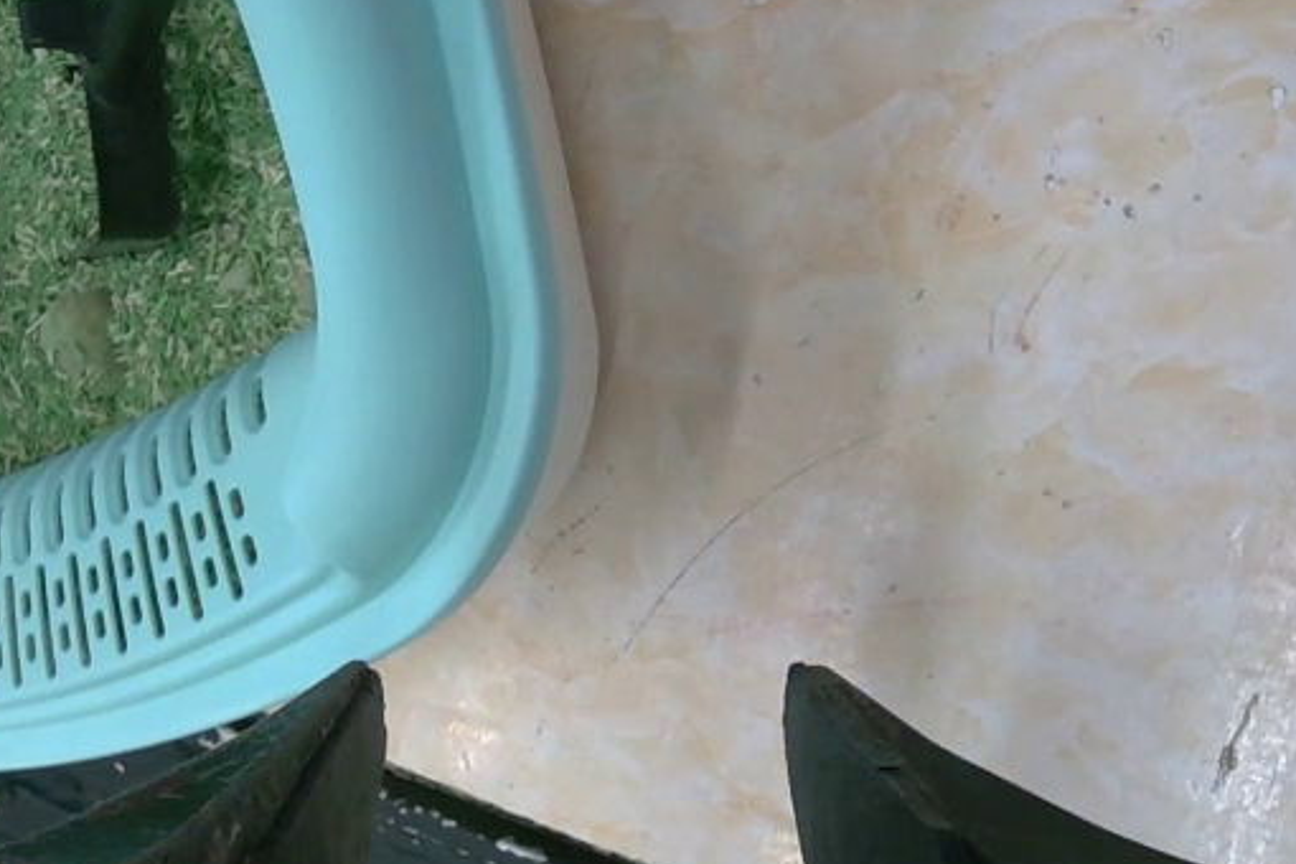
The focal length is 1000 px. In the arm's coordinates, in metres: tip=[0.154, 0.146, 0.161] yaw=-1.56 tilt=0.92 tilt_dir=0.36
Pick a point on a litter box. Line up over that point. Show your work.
Litter box: at (143, 588)
Spot straight below the gripper: (814, 602)
Error right in the image ≈ -0.148 m
Error up in the image ≈ 0.006 m
Image right, in the arm's axes = (cos(yaw), sin(yaw)) = (cos(-1.56), sin(-1.56)) = (0.011, -1.000)
Image up, in the arm's axes = (-sin(yaw), cos(yaw)) = (1.000, 0.011)
Move = error right × image right + error up × image up = -0.148 × (0.011, -1.000) + 0.006 × (1.000, 0.011) = (0.004, 0.148) m
Goal = tip + move = (0.154, 0.146) + (0.004, 0.148) = (0.158, 0.294) m
Length of the move = √(0.004² + 0.148²) = 0.148 m
Lined up before moving (within 0.02 m)? 0.148 ≥ 0.02, so no
